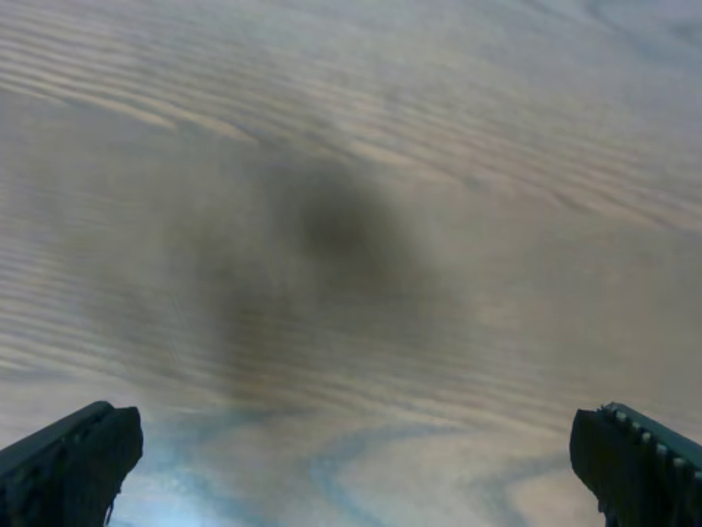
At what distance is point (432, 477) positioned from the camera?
291 millimetres

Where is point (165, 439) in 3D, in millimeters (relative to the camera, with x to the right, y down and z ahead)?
(-106, 101, 273)

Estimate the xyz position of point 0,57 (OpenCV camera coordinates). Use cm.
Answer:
(-24.9, -14.6, 34.0)

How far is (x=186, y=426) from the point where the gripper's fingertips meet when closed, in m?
0.21

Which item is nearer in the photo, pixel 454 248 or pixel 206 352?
pixel 206 352

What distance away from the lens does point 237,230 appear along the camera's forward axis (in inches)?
12.81

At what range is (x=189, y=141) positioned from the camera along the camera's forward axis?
342 millimetres

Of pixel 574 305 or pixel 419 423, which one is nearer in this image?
pixel 419 423

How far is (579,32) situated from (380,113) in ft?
0.79

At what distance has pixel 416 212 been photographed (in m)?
0.35

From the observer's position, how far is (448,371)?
0.32 metres

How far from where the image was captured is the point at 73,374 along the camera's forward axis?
277 millimetres

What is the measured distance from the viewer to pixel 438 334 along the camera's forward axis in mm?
325

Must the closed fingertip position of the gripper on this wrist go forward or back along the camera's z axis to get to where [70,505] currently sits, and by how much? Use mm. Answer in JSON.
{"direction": "back", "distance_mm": 18}

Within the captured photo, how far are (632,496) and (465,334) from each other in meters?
0.25

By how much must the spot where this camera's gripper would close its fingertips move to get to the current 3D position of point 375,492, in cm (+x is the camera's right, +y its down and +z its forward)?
(1.4, 10.3, 18.8)

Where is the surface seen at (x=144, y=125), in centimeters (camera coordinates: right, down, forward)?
(-14.7, -9.9, 34.0)

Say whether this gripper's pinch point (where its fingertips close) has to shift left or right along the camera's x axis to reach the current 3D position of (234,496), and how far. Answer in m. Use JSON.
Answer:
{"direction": "left", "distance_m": 0.067}

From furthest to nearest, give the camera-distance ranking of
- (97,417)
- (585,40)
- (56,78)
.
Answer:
(585,40), (56,78), (97,417)

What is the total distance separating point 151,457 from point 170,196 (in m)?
0.17

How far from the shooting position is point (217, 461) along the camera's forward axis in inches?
10.79

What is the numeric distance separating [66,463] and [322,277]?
253mm

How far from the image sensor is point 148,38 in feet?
1.21

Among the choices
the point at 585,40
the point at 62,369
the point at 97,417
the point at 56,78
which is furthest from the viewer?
the point at 585,40

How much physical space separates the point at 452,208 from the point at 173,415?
0.784 feet

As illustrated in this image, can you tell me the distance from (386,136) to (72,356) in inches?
10.39

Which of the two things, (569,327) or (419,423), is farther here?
(569,327)
